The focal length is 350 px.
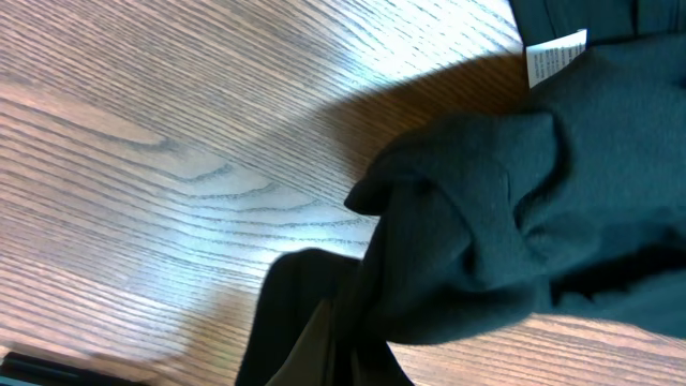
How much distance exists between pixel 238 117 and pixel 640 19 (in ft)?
0.794

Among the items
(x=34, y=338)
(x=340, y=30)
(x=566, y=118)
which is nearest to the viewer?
(x=566, y=118)

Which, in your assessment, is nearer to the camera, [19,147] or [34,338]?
[19,147]

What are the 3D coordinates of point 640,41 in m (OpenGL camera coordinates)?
(0.170, 0.088, -0.198)

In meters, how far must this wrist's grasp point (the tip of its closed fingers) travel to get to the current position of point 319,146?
0.142

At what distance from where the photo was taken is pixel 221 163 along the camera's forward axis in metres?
0.220

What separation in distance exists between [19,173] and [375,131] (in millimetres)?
221

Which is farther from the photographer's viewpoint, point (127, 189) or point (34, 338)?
point (34, 338)

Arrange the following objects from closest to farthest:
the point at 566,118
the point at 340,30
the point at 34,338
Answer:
the point at 566,118
the point at 340,30
the point at 34,338

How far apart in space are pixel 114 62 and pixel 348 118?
0.137 metres

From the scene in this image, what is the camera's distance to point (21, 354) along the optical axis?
258 millimetres

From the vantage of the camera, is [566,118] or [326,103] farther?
[326,103]

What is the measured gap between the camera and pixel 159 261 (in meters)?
0.240

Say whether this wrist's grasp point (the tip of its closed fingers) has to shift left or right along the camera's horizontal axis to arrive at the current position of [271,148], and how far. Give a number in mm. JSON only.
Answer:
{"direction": "left", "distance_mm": 45}

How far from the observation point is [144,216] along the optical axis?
0.748 feet

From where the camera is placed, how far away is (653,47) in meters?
0.190

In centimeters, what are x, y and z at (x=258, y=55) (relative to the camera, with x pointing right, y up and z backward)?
(-4.9, 8.0, -19.9)

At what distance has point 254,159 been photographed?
221 millimetres

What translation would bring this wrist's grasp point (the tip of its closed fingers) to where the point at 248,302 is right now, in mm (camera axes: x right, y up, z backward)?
(-70, -47, -163)

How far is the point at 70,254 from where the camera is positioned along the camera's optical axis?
23.4 cm

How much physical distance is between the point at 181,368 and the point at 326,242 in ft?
0.524

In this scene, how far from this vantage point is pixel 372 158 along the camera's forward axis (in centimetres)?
22.6

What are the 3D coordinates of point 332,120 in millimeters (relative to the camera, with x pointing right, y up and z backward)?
(-7, 45, -216)

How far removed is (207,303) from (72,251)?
9.6cm

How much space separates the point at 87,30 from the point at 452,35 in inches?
8.06

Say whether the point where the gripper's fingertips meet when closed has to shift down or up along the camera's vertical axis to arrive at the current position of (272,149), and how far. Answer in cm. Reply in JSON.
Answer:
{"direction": "up", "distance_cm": 6.2}

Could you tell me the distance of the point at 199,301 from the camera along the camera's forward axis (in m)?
0.255
